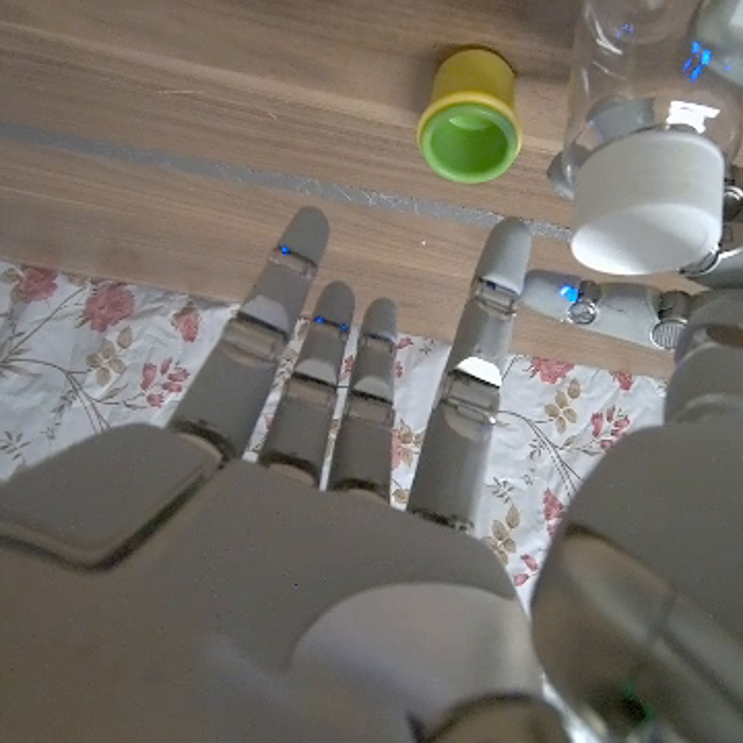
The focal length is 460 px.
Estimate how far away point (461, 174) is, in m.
0.254
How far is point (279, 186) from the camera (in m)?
0.349
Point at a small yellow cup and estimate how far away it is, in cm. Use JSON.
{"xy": [469, 141], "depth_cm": 24.5}
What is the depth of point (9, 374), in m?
0.542
